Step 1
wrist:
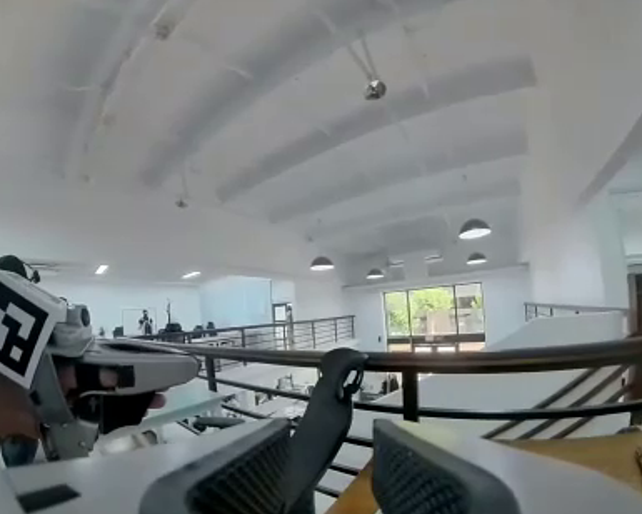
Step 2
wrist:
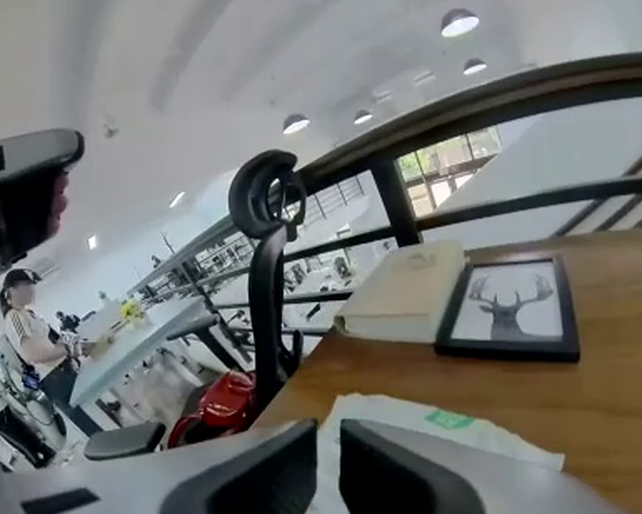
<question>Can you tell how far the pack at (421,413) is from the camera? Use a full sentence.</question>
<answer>Relative to the camera, the pack at (421,413) sits at a depth of 0.18 m.</answer>
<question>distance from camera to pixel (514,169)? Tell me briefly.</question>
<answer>The camera is separated from pixel (514,169) by 1.44 m.</answer>
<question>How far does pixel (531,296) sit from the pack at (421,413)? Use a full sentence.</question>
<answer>The 3D distance between the pack at (421,413) and pixel (531,296) comes to 0.21 m.</answer>
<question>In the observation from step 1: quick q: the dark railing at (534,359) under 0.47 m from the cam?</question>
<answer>no</answer>
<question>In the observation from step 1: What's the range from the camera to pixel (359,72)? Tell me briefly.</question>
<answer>Pixel (359,72) is at a depth of 2.54 m.</answer>
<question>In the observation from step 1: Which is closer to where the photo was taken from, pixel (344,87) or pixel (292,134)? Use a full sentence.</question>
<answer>When pixel (344,87) and pixel (292,134) are compared by distance to the camera, the closer is pixel (344,87).</answer>
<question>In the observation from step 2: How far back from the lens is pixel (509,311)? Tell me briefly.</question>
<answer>The depth of pixel (509,311) is 0.25 m.</answer>
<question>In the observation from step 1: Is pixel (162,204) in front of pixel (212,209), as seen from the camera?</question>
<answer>yes</answer>
